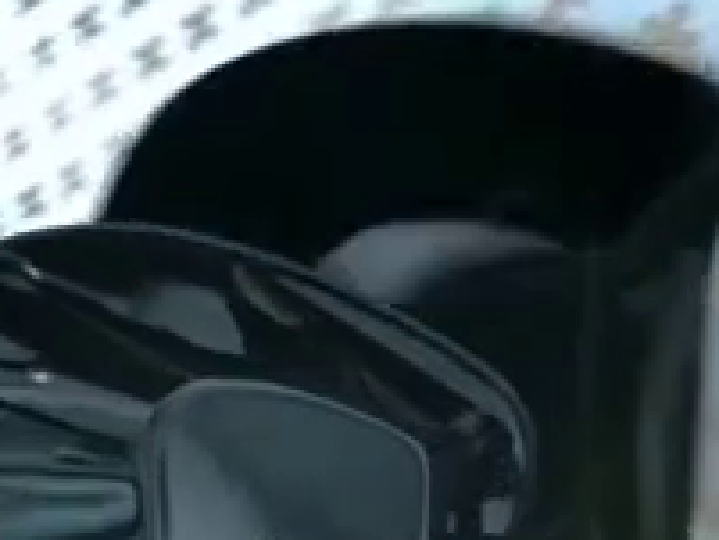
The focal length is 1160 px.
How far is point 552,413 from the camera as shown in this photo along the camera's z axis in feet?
0.358

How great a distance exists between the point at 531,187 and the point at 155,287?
4.1 cm

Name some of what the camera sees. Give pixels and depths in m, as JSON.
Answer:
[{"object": "glossy black polygonal mini plate", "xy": [216, 538], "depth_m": 0.117}]

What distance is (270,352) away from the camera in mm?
113

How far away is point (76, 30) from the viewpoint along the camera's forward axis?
0.644 feet

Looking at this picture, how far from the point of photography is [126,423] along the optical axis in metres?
0.121

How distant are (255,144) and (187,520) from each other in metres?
0.046

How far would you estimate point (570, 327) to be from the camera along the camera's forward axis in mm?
112

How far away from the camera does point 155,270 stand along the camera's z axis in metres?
0.115

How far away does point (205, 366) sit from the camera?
116 millimetres

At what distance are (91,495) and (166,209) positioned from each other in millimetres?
38

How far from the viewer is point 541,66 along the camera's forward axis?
0.415 ft

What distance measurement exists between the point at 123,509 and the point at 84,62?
97 millimetres

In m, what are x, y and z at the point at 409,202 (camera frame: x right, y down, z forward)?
(0.006, -0.007, 0.131)

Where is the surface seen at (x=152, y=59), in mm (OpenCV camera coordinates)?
(-32, -33, 186)

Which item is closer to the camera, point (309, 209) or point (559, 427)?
point (559, 427)
